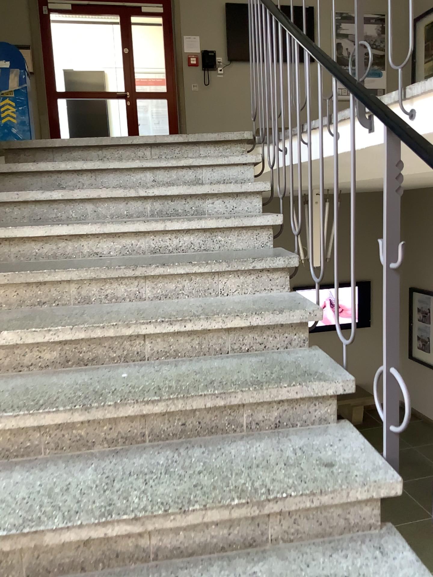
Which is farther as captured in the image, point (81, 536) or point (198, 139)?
point (198, 139)

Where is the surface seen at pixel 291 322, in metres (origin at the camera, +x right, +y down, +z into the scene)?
(0.28, 0.15, 1.76)

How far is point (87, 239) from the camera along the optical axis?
227 cm

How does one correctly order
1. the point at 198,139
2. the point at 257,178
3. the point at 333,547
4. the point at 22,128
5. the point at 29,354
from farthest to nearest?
1. the point at 22,128
2. the point at 198,139
3. the point at 257,178
4. the point at 29,354
5. the point at 333,547

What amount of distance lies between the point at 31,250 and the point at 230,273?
94cm

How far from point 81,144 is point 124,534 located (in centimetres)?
258

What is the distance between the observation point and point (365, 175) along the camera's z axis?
8.80 feet

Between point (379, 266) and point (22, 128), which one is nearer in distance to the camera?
point (379, 266)

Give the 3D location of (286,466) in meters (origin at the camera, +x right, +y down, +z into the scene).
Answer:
(0.19, 0.51, 1.32)

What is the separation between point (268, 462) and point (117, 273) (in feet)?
3.47

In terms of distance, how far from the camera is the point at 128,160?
2928 mm

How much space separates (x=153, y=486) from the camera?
126cm

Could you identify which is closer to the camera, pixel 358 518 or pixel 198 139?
pixel 358 518

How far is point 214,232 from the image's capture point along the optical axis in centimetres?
228

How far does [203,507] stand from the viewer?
119cm

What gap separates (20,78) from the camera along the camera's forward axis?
14.9ft

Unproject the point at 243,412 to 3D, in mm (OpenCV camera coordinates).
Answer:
(87, 404, 1488)

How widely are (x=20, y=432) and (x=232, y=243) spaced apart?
1.22 m

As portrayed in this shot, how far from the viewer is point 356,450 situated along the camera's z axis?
1.39 metres

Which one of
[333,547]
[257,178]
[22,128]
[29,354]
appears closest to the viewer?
[333,547]

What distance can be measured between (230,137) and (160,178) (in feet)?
1.81

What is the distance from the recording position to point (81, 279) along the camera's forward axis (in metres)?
2.02

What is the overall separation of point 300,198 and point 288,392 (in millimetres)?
970
